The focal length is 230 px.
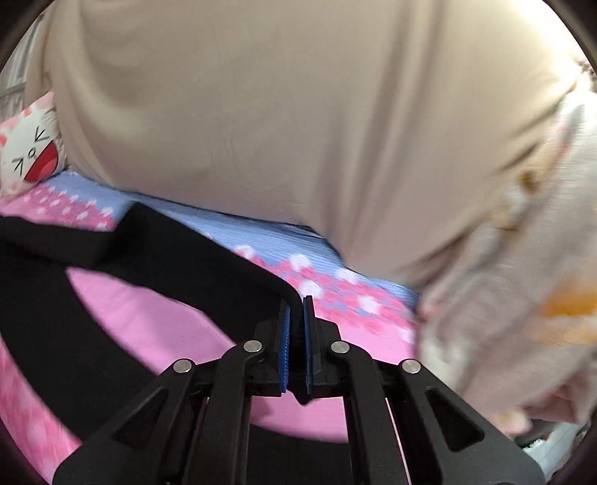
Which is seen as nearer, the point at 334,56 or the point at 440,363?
the point at 334,56

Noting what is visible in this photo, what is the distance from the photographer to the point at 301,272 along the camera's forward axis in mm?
411

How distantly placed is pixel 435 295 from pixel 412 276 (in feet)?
0.227

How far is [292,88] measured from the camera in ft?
0.786

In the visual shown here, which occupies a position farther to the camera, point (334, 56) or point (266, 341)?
point (334, 56)

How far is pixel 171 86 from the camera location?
242 millimetres

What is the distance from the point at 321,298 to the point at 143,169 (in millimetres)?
416

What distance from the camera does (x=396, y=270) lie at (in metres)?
0.384

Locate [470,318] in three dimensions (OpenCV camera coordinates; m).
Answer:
(0.244, 0.108, 0.246)

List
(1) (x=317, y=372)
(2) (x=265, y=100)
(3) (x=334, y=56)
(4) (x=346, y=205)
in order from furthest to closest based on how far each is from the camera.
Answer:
1. (4) (x=346, y=205)
2. (2) (x=265, y=100)
3. (3) (x=334, y=56)
4. (1) (x=317, y=372)

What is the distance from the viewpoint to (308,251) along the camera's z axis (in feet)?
1.520

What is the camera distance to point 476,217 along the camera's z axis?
10.76 inches

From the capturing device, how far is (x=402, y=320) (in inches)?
14.12

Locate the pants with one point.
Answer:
(168, 246)

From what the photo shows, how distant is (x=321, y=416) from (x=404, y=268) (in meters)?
0.278

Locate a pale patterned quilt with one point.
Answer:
(522,261)

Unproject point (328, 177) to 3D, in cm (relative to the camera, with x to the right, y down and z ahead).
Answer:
(4.4, -9.4, 32.4)

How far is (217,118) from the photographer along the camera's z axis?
276 mm

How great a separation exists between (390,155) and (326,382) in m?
0.285
